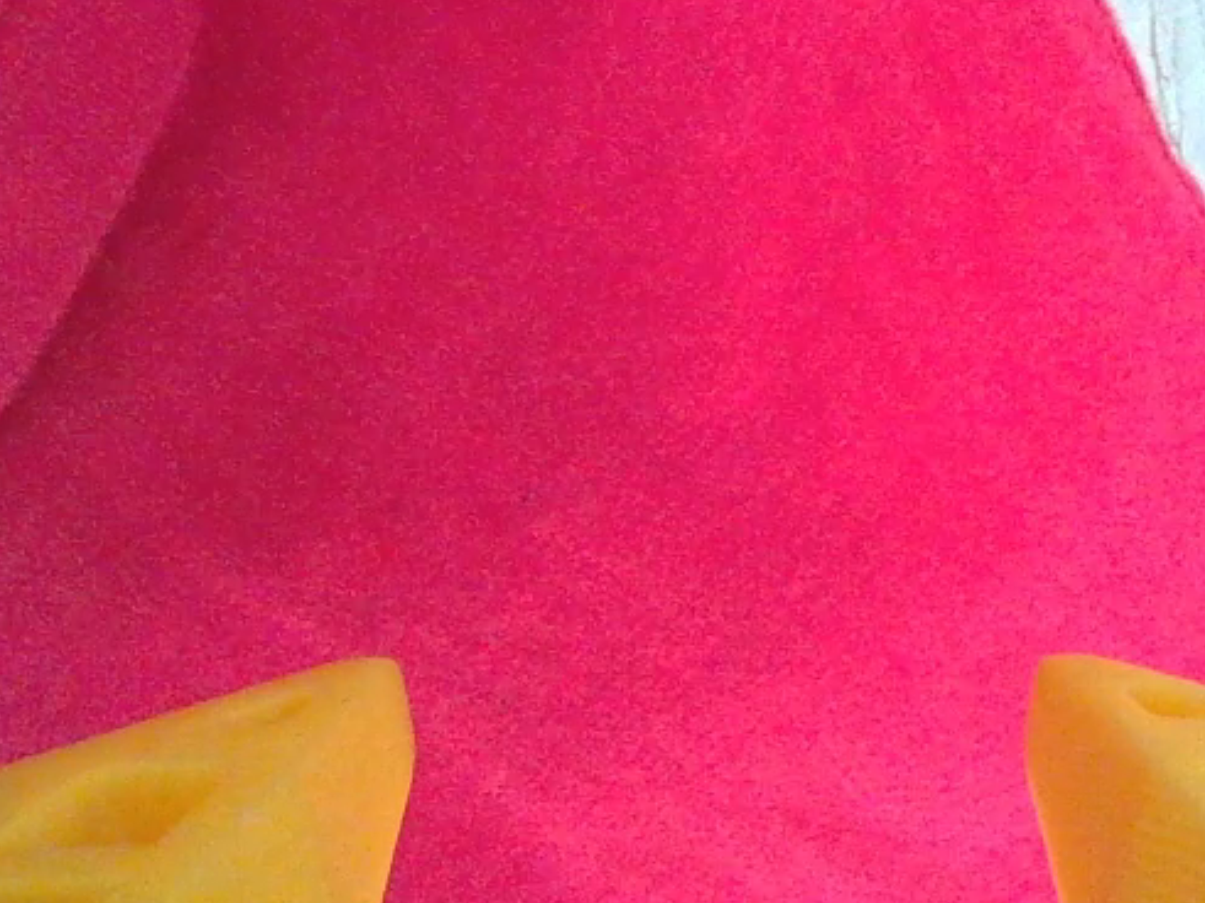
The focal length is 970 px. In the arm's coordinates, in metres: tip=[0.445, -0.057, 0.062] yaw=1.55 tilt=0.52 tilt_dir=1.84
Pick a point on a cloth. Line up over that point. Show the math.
Cloth: pixel (661, 303)
Going straight down, the gripper lands at: (564, 528)
Error right in the image ~ 0.014 m
Error up in the image ~ 0.029 m
Image right, in the arm's axes = (cos(yaw), sin(yaw)) = (cos(1.55), sin(1.55)) = (0.021, 1.000)
Image up, in the arm's axes = (-sin(yaw), cos(yaw)) = (-1.000, 0.021)
Move = error right * image right + error up * image up = 0.014 * (0.021, 1.000) + 0.029 * (-1.000, 0.021) = (-0.029, 0.015) m
Goal = tip + move = (0.445, -0.057) + (-0.029, 0.015) = (0.416, -0.042) m
Length of the move = sqrt((-0.029)**2 + 0.015**2) = 0.033 m
Lined up already (within 0.02 m)? 0.033 >= 0.02, so no
